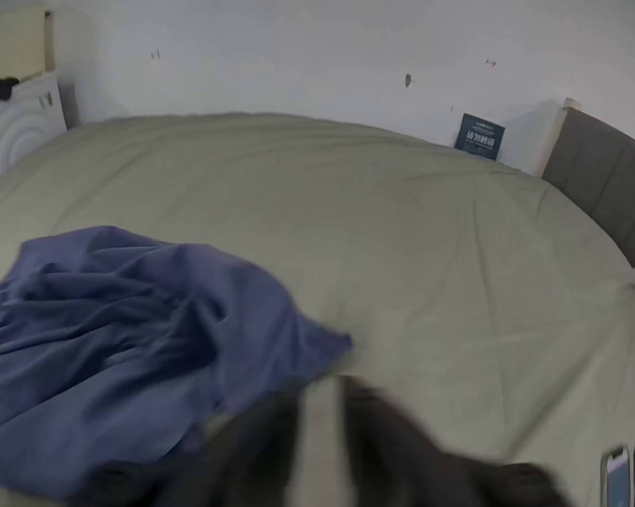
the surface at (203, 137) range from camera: 57.3 centimeters
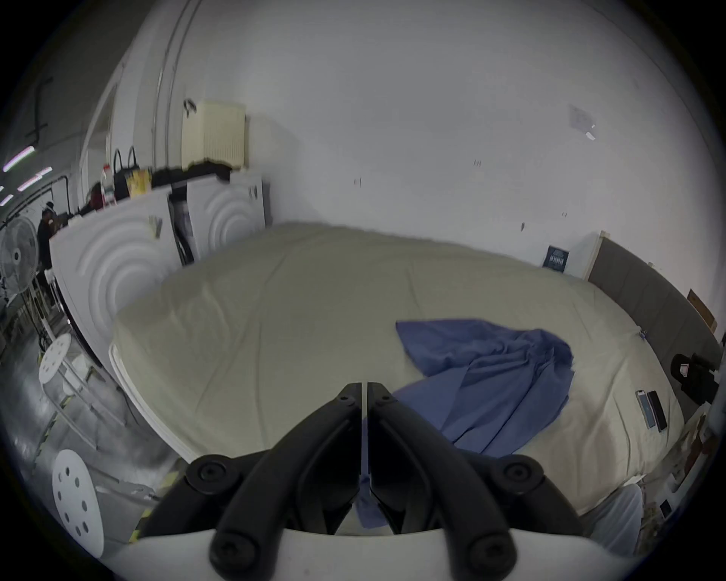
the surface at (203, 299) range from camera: 49.9 centimeters
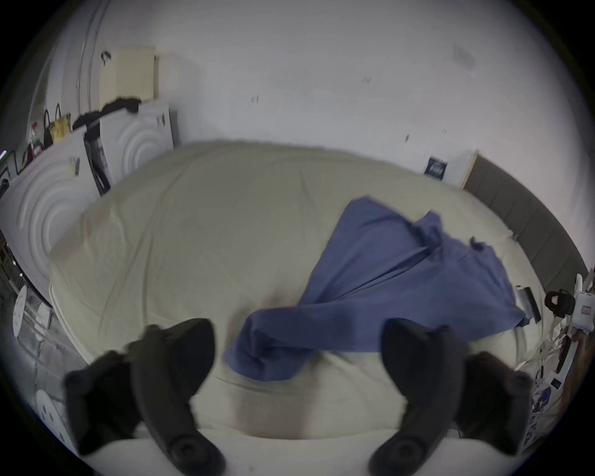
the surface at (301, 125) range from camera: 94.2 centimeters
